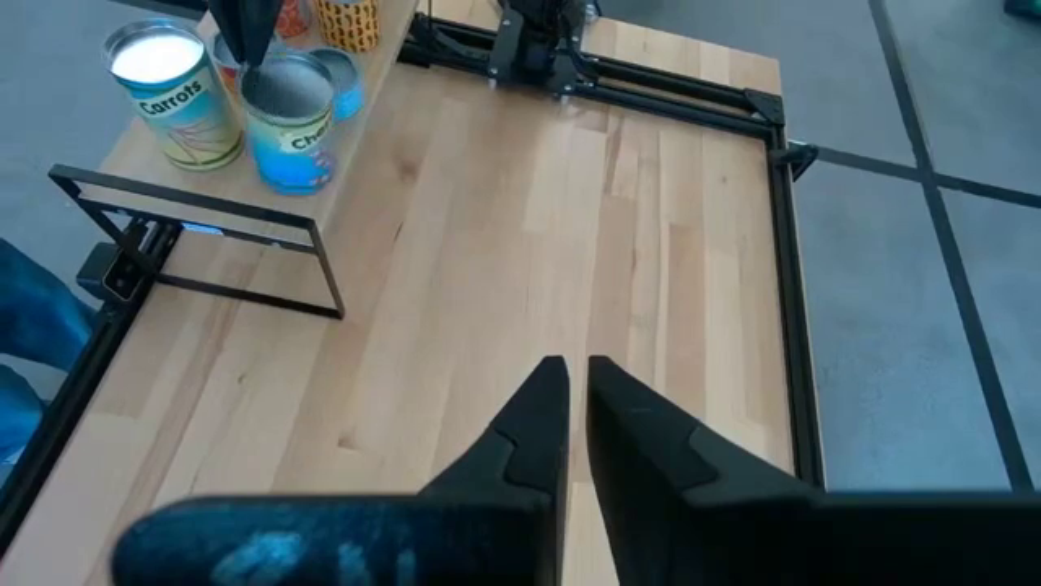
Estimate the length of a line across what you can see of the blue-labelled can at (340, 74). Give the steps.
Physical size ≈ 6.7 cm
Opposite edges: (331, 47), (354, 113)
Size in pixels = √((354 − 331)² + (113 − 47)²) = 70 px
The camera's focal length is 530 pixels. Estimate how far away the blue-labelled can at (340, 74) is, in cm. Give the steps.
Depth = focal length × physical size ÷ size in pixels = 530 × 6.7 ÷ 70 = 50.7 cm
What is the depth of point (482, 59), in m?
0.756
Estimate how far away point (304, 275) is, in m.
0.590
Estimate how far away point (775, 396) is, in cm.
60.4
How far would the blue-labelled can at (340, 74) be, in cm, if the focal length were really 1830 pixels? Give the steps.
Depth = focal length × physical size ÷ size in pixels = 1830 × 6.7 ÷ 70 = 175.2 cm
